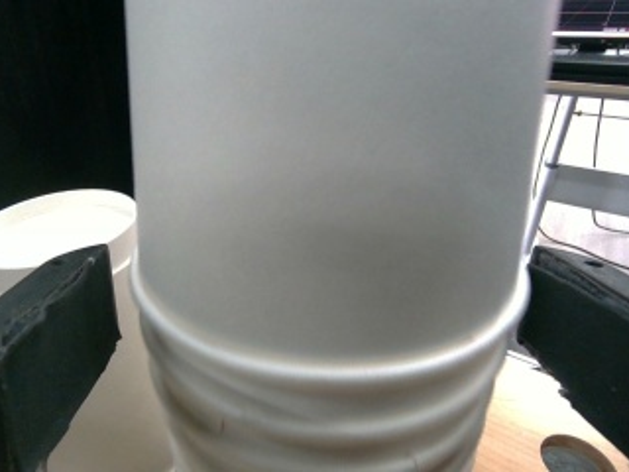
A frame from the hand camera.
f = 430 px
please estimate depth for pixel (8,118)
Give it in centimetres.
101 cm

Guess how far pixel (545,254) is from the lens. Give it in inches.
4 in

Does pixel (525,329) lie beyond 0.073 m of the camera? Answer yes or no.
Yes

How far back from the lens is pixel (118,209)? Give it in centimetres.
16 cm

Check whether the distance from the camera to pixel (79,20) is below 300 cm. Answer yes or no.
Yes

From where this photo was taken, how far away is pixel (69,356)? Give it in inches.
3 in

